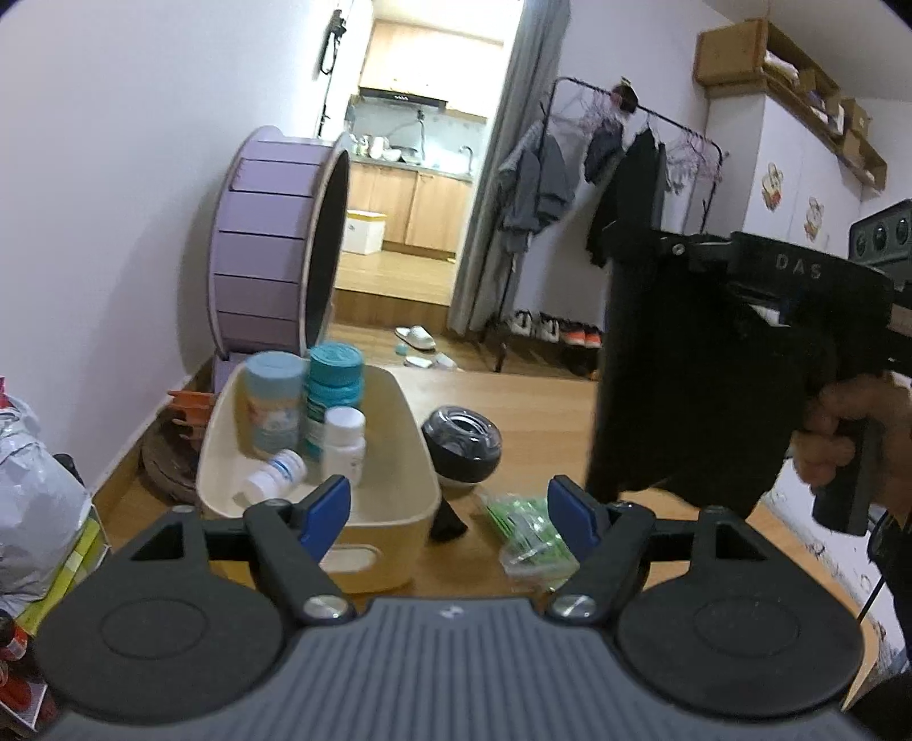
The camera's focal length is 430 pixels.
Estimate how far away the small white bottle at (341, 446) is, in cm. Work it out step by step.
Actual size ≈ 3.1 cm
Endpoints: (323, 445), (365, 448)
Apparent size = √((365 − 323)² + (448 − 445)²) = 42 px
Distance = focal length × actual size / apparent size = 430 × 3.1 / 42 = 31.7 cm
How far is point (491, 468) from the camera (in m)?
0.320
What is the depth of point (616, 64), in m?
1.689
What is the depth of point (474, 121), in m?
3.374
